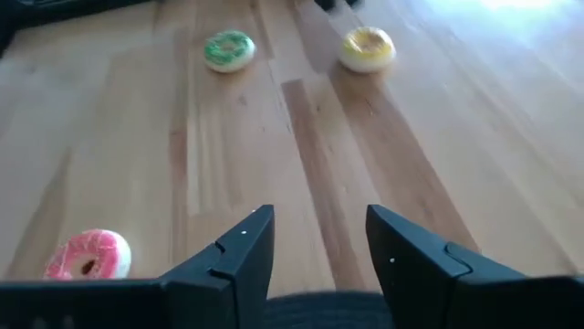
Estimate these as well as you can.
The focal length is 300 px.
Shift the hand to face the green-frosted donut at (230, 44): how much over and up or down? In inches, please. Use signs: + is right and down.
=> [-3.0, -2.6]
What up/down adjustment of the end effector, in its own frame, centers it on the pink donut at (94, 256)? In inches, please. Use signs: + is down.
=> +2.3
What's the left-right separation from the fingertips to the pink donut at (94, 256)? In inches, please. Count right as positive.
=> -5.3
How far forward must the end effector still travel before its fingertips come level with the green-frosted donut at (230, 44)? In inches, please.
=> 8.5
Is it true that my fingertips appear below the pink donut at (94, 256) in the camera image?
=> no
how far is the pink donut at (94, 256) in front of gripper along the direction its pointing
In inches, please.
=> 2.1
